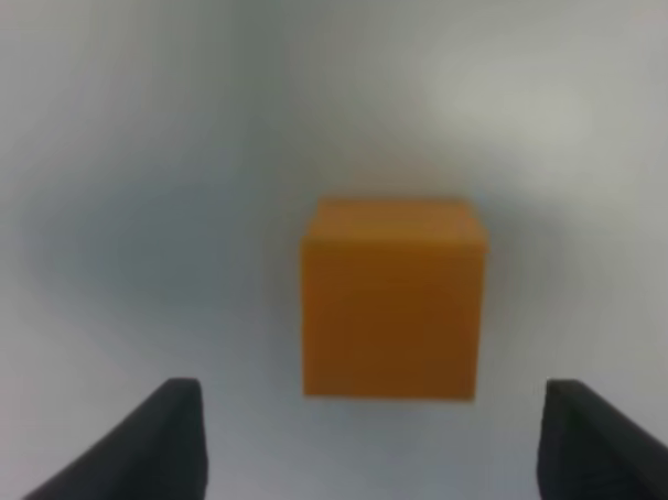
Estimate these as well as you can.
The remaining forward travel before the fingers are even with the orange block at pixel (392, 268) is 0.9in.
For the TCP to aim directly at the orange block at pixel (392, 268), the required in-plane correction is 0.2in right and 0.6in up.
